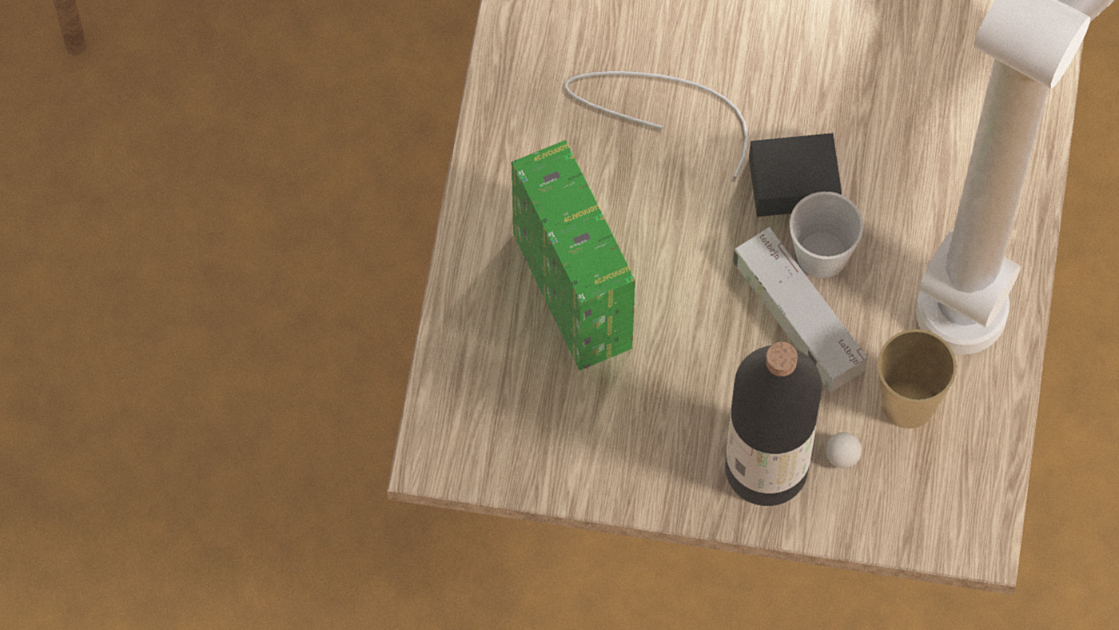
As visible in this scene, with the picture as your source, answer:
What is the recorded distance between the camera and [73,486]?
16.195ft

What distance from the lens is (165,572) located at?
489.3 cm

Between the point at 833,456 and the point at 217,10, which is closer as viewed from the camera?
the point at 833,456

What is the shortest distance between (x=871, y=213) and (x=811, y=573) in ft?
2.48

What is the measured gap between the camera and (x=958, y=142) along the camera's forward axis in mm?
4304

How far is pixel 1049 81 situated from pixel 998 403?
0.66 metres

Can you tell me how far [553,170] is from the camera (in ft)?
13.40

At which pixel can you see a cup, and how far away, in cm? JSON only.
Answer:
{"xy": [914, 376], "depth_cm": 418.5}

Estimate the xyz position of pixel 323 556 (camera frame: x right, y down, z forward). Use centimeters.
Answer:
(-29.3, 29.9, 490.1)

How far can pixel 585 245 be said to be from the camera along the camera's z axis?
13.294 ft

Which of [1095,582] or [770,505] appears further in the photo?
[1095,582]

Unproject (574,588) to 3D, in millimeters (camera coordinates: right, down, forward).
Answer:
(18, 337, 4885)

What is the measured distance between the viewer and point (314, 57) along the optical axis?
516.5 centimetres

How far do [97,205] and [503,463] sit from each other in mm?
1107

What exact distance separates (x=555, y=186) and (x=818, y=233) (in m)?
0.34

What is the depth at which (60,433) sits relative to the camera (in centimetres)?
496.3

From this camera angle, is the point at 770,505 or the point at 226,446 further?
the point at 226,446

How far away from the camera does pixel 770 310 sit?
13.857 feet
